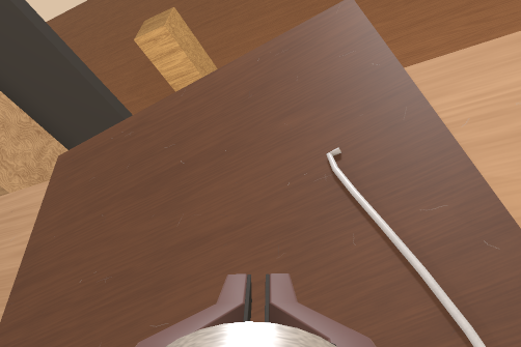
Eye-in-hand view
Q1. how much the gripper must go left-right, up-down and front-back for touching the surface at <455, 319>?
A: 0.074 metres to the right, 0.019 metres down and 0.007 metres forward B: 0.074 metres to the left, 0.019 metres down and 0.007 metres forward
A1. A

Q2. What is the remaining forward travel for the fingers to reach the surface at <207, 252>?
A: 0.237 metres B: 0.094 metres C: 0.149 metres
A2. B

Q3. In this picture, the surface at <207, 252> is left of the gripper or right?
A: left B: right
A3. A

